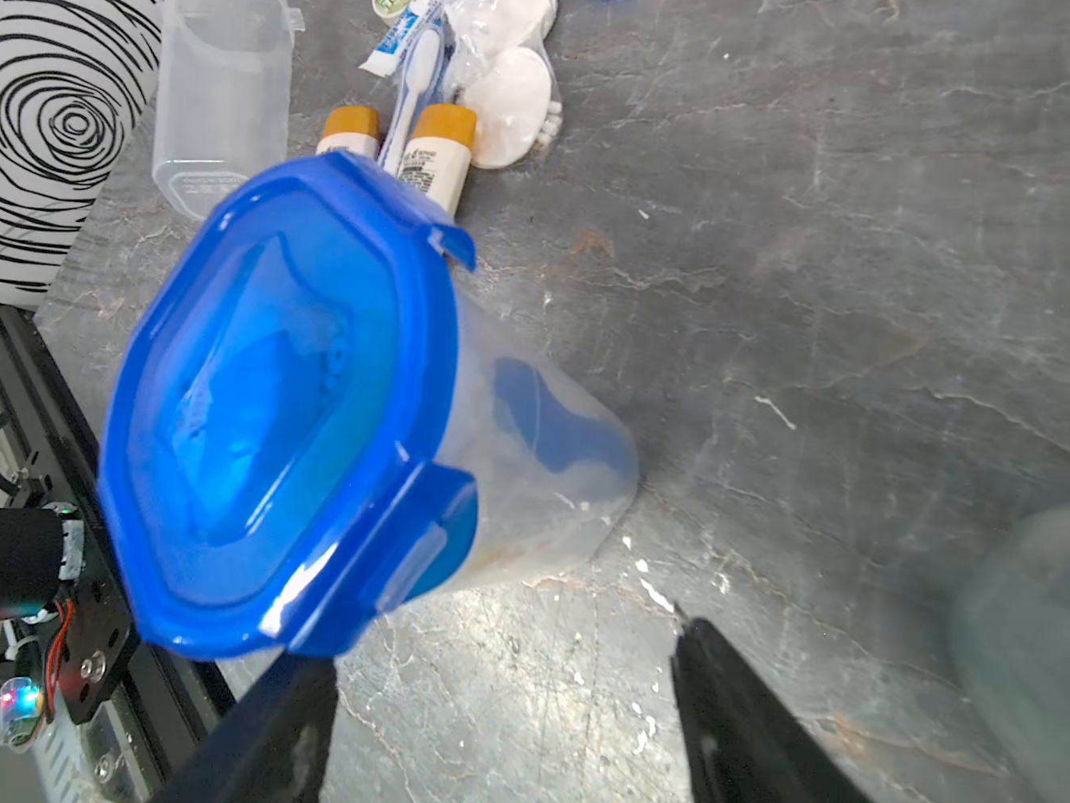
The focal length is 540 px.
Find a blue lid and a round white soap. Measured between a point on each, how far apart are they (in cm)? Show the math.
Blue lid: pixel (284, 510), depth ~ 8.4 cm
Round white soap: pixel (508, 95), depth ~ 26.9 cm
Difference across the image ~ 14.4 cm
Depth difference = 26.9 - 8.4 = 18.5 cm
Distance = sqrt(difference across the image**2 + depth difference**2) = sqrt(14.4**2 + 18.5**2) = 23.4 cm
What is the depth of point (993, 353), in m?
0.16
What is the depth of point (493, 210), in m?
0.27
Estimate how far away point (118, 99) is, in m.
0.54
